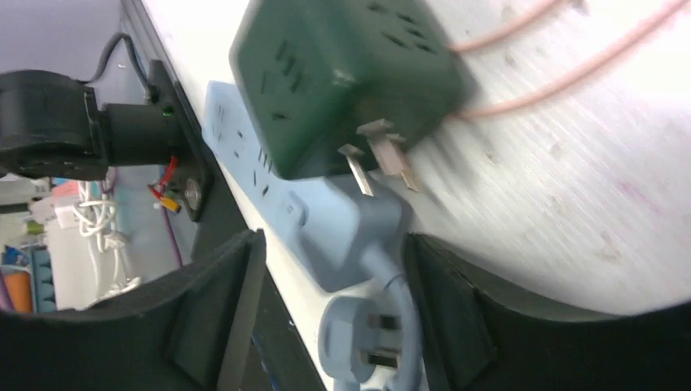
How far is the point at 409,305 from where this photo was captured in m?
0.121

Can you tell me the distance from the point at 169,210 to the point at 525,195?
43.3cm

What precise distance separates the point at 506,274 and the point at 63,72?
695mm

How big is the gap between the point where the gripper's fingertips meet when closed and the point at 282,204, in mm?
32

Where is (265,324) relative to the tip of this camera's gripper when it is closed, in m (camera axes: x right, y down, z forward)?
(-0.057, 0.082, 0.122)

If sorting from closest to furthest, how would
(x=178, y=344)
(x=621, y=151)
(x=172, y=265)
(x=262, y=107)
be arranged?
(x=178, y=344) < (x=621, y=151) < (x=262, y=107) < (x=172, y=265)

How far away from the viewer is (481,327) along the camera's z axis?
7.2 cm

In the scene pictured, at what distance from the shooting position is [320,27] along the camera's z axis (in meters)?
0.096

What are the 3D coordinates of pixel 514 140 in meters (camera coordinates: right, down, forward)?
(0.057, -0.018, 0.116)

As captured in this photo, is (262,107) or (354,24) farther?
(262,107)

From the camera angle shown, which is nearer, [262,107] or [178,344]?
[178,344]

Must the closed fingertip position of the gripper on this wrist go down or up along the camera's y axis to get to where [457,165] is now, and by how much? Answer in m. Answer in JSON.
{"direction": "up", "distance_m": 0.029}

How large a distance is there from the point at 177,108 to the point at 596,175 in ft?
1.200

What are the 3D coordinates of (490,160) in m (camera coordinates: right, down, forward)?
(0.052, -0.012, 0.123)

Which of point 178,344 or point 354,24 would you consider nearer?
point 178,344

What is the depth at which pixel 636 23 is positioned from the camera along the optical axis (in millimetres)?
90

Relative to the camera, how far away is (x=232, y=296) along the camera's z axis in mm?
109

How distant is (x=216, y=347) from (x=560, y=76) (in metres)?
0.126

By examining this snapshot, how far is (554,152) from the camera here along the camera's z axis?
0.108 meters

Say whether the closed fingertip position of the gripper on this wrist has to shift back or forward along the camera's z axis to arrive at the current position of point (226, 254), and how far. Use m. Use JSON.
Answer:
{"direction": "back", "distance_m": 0.039}

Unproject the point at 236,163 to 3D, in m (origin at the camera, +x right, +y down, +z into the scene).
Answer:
(-0.063, -0.019, 0.211)

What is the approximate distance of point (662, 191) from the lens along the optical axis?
8.9 centimetres

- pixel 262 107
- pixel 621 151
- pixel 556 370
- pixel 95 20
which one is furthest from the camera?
pixel 95 20

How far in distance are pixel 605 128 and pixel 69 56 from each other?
2.275ft

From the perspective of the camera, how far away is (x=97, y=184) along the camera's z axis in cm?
67.4

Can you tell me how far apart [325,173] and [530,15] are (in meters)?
0.082

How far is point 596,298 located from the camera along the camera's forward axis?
103mm
